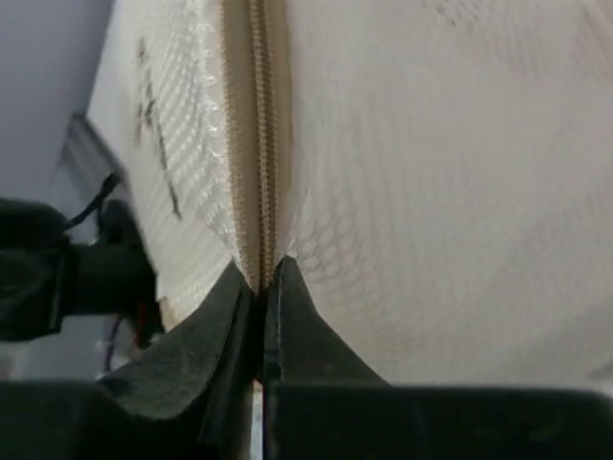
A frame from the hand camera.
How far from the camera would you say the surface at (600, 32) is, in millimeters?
209 millimeters
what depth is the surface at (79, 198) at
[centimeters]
72.0 centimeters
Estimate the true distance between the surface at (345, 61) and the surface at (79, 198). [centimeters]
63.7 centimeters
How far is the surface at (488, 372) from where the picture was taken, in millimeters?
200 millimeters
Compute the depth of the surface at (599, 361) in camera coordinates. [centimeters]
23.6 centimeters
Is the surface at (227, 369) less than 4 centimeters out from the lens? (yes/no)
no
